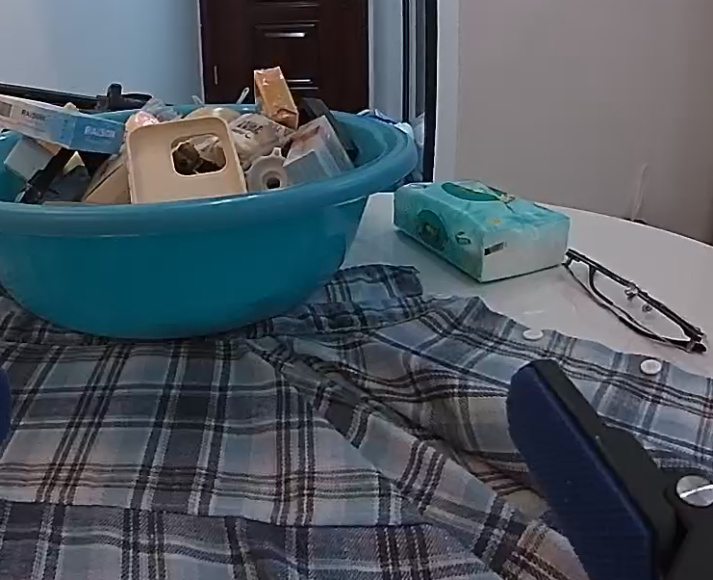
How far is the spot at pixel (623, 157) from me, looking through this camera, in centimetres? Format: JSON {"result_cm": 161.5}
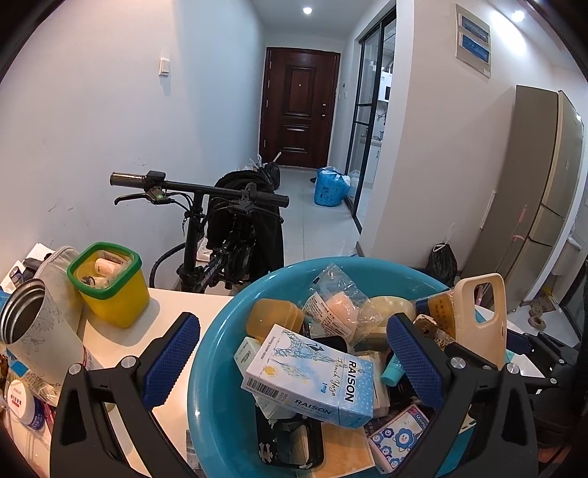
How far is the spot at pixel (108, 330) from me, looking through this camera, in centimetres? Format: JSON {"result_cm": 24.5}
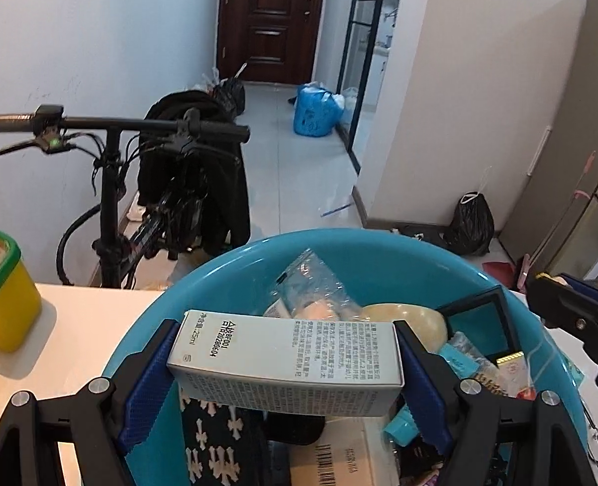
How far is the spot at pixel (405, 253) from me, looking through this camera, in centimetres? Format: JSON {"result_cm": 25.0}
